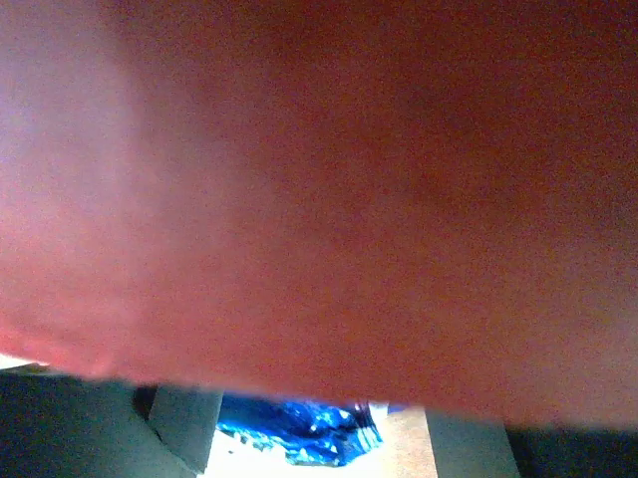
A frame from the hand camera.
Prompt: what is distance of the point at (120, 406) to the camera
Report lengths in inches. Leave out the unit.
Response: 2.5

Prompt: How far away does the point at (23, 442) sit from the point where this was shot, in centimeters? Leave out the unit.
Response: 4.8

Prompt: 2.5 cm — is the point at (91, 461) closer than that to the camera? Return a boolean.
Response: false

